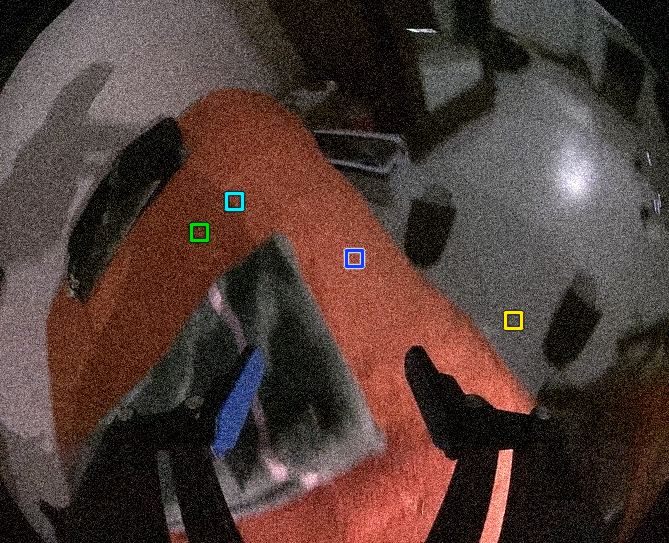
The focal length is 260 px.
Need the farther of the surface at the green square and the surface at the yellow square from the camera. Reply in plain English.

The surface at the yellow square, by depth.

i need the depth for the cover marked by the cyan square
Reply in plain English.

Around 0.290 m.

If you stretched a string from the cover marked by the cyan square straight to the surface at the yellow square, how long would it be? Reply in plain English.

Looks like 0.633 m.

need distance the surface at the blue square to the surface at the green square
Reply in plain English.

Somewhere around 0.211 m.

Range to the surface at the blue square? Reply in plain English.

Looks like 0.222 m.

